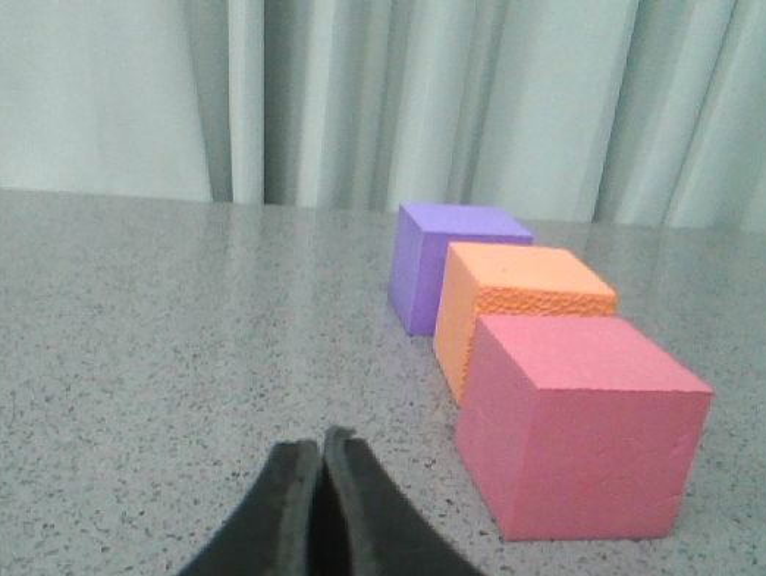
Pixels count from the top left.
Q: Ranking the purple cube at (429, 227) and the orange cube at (487, 278) by distance from the camera, which comes out farther?
(1) the purple cube
(2) the orange cube
A: 1
Q: Can I get the width of the pinkish-red cube at (578, 426)?
(1) 2.6cm
(2) 4.7cm
(3) 8.8cm
(4) 1.4cm
A: 3
Q: Give me the range from the camera to the pinkish-red cube at (578, 426).
(1) 15.7cm
(2) 23.3cm
(3) 34.5cm
A: 2
